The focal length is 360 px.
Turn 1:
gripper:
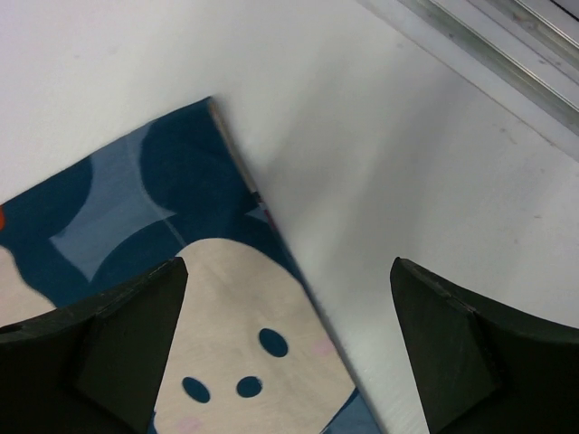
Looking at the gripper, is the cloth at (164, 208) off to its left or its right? left
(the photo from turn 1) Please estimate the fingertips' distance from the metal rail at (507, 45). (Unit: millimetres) 158 mm
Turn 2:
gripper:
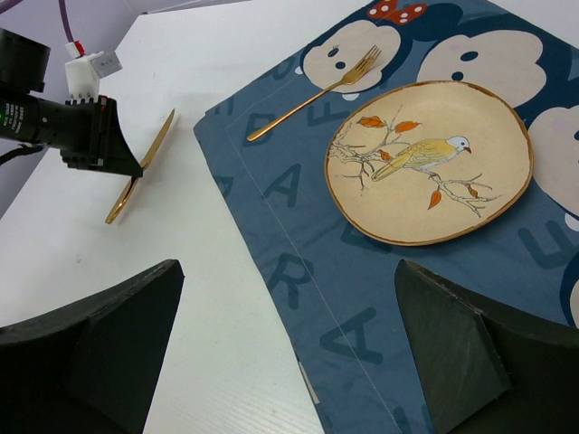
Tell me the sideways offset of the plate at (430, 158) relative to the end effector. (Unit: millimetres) 151 mm right
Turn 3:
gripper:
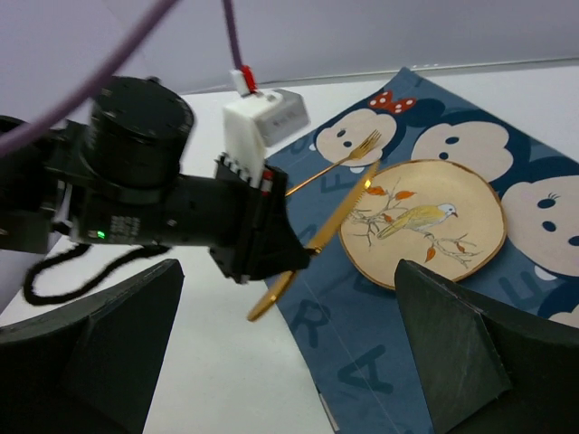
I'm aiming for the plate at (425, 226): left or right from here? right
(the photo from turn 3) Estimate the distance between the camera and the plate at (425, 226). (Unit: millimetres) 456 mm
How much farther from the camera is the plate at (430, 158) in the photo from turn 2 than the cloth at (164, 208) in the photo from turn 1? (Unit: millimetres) 184 mm
